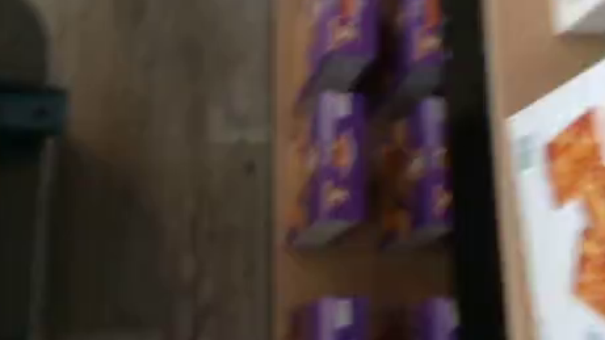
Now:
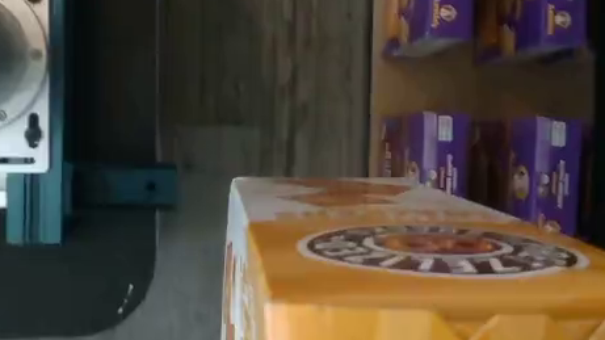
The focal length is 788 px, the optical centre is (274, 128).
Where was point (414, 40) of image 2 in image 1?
[309, 225]
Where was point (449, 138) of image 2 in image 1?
[348, 323]
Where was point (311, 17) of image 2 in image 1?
[213, 212]
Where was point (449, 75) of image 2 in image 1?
[353, 264]
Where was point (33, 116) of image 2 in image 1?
out of view
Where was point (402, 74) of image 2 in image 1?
[305, 265]
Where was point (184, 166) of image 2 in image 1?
out of view
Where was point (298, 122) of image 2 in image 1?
[202, 322]
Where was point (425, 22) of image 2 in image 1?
[319, 206]
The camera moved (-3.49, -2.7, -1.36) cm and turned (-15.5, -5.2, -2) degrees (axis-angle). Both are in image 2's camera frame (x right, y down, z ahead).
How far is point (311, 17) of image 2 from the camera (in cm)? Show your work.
Match in image 1: (213, 212)
Lens distortion: small
Corrected for the turn = (213, 212) rotated by (15.5, 5.2, 2) degrees = (286, -4)
Parallax in x = 286 - 311 = -25 px
Pixels from centre = 286 - 274 = 12 px
Depth = (focal length * move right - pixels from centre * move ahead) / parallax = (788 * (-3.49) - 12 * (-1.36)) / (-25) = (-2750.12 - (-16.32)) / (-25) = -2733.8 / (-25) = 109.4 cm
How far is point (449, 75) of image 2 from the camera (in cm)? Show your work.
Match in image 1: (353, 264)
Lens distortion: small
Corrected for the turn = (353, 264) rotated by (15.5, 5.2, 2) degrees = (424, 53)
Parallax in x = 424 - 449 = -25 px
Pixels from centre = 424 - 274 = 150 px
Depth = (focal length * move right - pixels from centre * move ahead) / parallax = (788 * (-3.49) - 150 * (-1.36)) / (-25) = (-2750.12 - (-204)) / (-25) = -2546.12 / (-25) = 101.8 cm
